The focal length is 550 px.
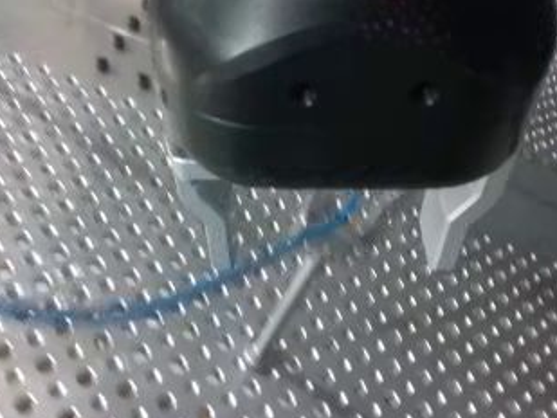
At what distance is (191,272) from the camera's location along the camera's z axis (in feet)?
1.038

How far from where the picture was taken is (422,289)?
0.363 m

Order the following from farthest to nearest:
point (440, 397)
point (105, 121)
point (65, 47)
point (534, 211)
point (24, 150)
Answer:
point (534, 211)
point (65, 47)
point (105, 121)
point (24, 150)
point (440, 397)

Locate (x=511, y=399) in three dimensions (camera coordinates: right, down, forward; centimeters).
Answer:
(14.1, 11.6, 32.8)

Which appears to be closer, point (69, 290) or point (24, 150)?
point (69, 290)

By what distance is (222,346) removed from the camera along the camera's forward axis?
297 millimetres

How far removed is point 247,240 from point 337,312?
72 mm

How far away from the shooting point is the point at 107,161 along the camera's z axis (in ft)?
1.153

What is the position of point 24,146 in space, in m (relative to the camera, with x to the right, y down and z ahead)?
(-0.154, -0.038, 0.339)

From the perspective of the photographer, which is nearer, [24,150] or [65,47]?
[24,150]

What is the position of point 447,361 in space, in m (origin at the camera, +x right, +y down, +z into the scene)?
(0.104, 0.093, 0.331)

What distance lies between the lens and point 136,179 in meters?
0.349

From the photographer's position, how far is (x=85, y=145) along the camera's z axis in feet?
1.175

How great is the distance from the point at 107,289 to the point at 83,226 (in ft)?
0.140

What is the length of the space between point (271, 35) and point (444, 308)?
0.316m

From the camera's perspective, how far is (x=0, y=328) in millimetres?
266

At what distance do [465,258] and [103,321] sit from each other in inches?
9.93

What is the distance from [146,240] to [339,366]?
0.133m

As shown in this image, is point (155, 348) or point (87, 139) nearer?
point (155, 348)

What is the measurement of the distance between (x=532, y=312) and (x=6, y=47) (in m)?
0.409

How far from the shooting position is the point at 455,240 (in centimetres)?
15.9

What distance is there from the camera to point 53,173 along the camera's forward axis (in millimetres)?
333

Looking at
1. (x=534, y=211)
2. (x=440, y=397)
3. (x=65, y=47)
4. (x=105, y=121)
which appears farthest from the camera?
(x=534, y=211)
